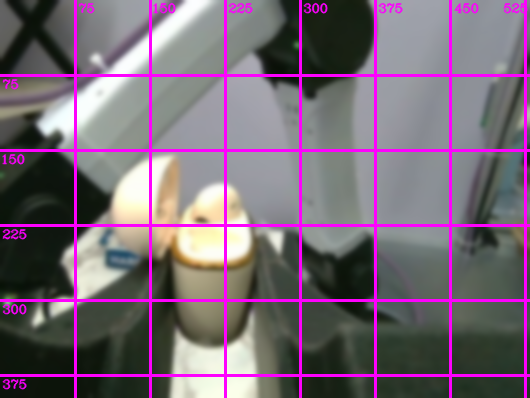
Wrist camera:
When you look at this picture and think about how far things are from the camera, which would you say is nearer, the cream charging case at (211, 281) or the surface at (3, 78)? Checking the cream charging case at (211, 281) against the surface at (3, 78), the one with less depth is the cream charging case at (211, 281).
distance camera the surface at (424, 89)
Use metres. Seen from the camera, the surface at (424, 89) lies at a depth of 0.73 m.
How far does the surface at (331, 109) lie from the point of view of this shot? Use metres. Looking through the camera, the surface at (331, 109) is about 0.37 m away.
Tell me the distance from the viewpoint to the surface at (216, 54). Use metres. The image puts the surface at (216, 54) at a depth of 0.29 m.
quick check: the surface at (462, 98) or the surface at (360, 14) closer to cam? Checking the surface at (462, 98) against the surface at (360, 14), the one with less depth is the surface at (360, 14).
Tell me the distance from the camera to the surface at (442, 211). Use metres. The surface at (442, 211) is at a depth of 0.81 m.
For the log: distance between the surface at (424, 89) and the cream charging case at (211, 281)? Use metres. A straight line from the surface at (424, 89) to the cream charging case at (211, 281) would be 0.72 m long.
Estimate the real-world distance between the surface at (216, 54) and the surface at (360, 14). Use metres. The actual distance between the surface at (216, 54) and the surface at (360, 14) is close to 0.12 m.
